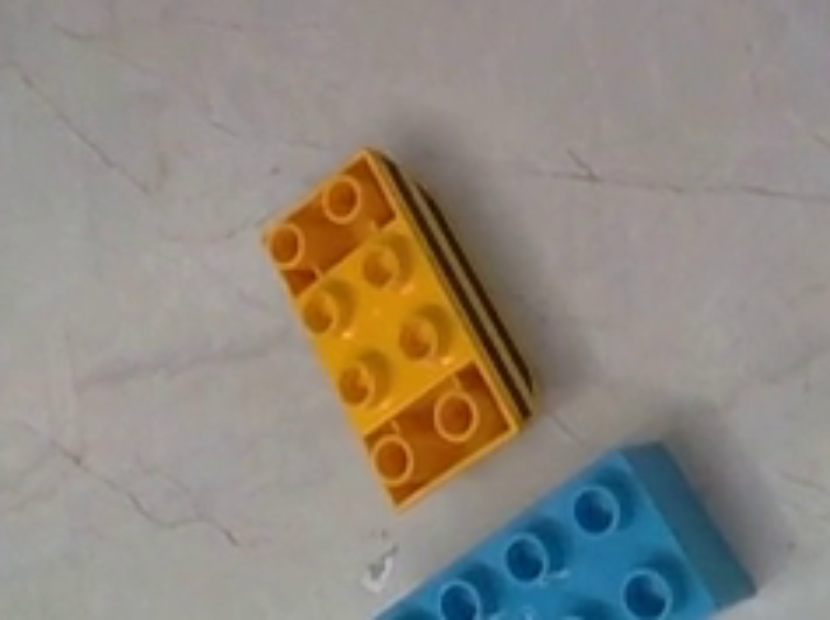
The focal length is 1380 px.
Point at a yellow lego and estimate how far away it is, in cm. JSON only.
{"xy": [400, 320], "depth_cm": 25.7}
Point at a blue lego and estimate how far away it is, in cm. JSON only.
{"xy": [558, 600], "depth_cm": 23.9}
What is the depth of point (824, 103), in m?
0.239
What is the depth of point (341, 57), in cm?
29.8
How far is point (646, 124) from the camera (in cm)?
25.7
